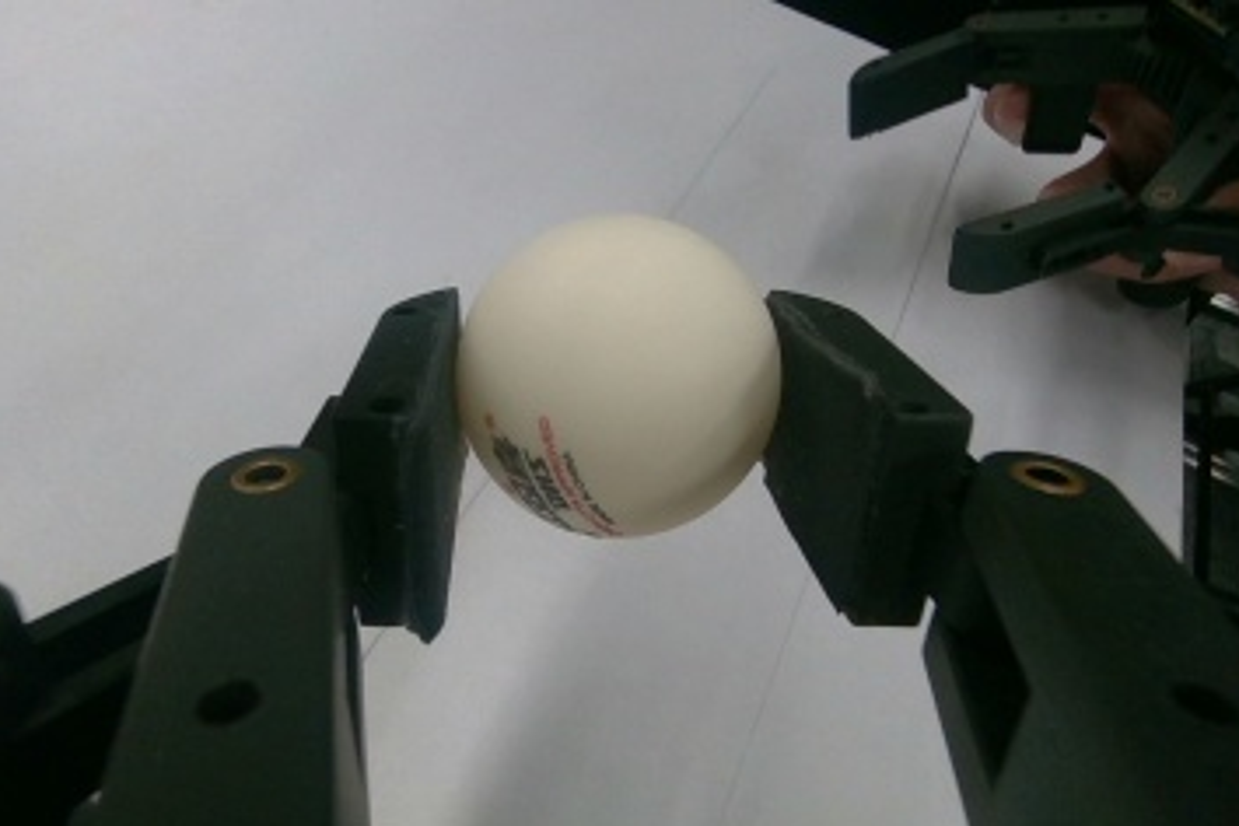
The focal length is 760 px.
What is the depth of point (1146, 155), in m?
0.257
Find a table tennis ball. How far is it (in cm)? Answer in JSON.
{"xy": [617, 365], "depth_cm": 7.3}
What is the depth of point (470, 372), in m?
0.082
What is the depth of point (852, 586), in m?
0.069
